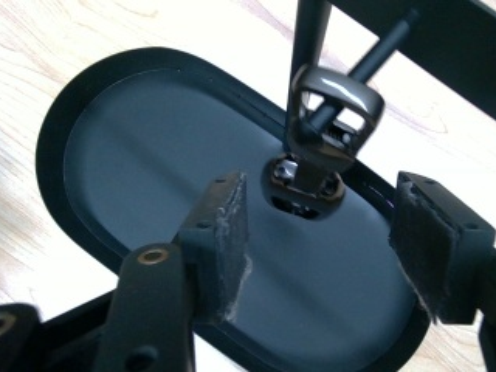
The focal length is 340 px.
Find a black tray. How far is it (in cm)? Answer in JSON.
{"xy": [157, 124], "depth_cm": 25.9}
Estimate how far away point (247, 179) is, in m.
0.256
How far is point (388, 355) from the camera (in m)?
0.234
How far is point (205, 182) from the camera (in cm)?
25.4
